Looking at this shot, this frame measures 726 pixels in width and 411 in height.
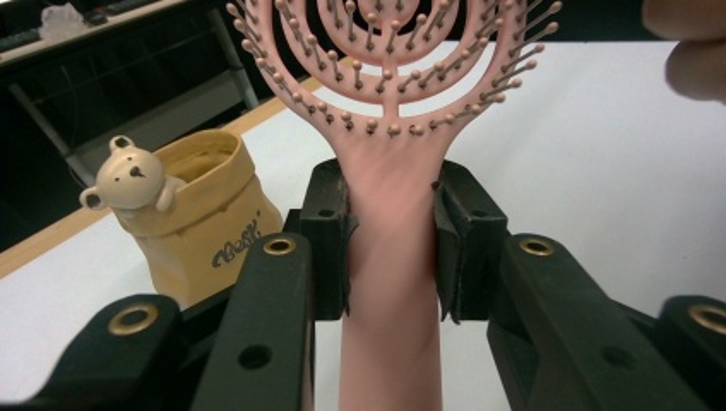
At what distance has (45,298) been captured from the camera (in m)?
0.264

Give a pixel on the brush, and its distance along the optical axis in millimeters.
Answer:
(389, 180), 95 millimeters

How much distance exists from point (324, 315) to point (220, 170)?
13.0 centimetres

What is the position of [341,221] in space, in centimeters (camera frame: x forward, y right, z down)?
(8.1, -0.5, 0.3)

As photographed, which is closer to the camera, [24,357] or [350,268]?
[350,268]

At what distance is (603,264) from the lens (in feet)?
0.607

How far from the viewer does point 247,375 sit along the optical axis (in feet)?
0.159

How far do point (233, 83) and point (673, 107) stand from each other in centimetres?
177.9

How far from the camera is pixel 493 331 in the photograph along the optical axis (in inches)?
3.27

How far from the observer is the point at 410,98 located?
9.9 cm

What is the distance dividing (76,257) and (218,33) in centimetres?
157.6

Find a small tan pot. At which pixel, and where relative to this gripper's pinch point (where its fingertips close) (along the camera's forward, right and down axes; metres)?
[206, 213], offset (0.077, -0.090, 0.002)

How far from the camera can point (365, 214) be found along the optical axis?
0.096m

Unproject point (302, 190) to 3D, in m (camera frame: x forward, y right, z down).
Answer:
(0.297, -0.048, -0.012)

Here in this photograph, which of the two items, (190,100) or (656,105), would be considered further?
(190,100)

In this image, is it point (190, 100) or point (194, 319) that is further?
point (190, 100)

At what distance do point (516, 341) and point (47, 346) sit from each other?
0.911 feet

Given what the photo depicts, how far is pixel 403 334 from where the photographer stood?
0.092 metres

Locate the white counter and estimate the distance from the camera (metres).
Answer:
(598, 172), 0.237 metres

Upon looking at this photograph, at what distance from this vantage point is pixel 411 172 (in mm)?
95
